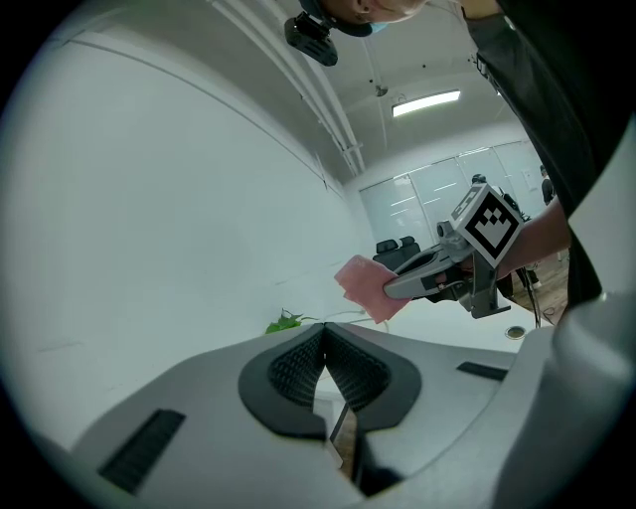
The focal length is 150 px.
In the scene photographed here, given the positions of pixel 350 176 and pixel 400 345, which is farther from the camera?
pixel 350 176

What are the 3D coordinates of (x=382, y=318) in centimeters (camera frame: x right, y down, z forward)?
(9.9, 10.3, 21.3)

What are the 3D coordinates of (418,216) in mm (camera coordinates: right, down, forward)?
(1916, -705, 2525)

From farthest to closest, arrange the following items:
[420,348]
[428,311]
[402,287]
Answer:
[428,311] → [402,287] → [420,348]

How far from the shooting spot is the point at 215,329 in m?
0.377

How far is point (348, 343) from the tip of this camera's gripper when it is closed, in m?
0.033

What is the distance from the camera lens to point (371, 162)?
272.1 cm

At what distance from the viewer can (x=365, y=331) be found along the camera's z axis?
0.090m

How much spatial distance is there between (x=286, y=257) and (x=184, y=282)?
50.9 cm

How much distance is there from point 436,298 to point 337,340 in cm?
19.7

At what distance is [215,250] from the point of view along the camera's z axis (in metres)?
0.460

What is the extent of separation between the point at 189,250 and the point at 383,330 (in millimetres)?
781

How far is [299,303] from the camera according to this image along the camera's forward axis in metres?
0.778

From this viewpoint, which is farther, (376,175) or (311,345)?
(376,175)

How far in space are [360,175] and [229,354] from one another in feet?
11.083

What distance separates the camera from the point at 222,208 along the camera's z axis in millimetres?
524

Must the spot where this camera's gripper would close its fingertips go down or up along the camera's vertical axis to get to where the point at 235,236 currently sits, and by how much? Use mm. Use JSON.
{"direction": "up", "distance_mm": 121}

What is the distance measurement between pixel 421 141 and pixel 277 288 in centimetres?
368.5

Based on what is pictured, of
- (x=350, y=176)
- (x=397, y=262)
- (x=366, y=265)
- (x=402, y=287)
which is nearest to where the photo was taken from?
(x=402, y=287)

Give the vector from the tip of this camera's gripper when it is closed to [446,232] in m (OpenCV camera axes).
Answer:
(0.164, -0.081, 0.056)

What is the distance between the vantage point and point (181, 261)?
1.138 ft

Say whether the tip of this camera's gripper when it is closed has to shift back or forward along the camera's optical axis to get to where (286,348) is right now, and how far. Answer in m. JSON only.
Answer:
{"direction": "back", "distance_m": 0.039}

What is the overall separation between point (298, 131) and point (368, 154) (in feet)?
5.774

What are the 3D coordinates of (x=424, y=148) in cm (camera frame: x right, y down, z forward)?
(212.1, -209.4, 227.0)

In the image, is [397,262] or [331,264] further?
[397,262]

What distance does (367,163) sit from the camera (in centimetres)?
274.8

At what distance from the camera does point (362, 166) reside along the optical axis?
262.7 centimetres
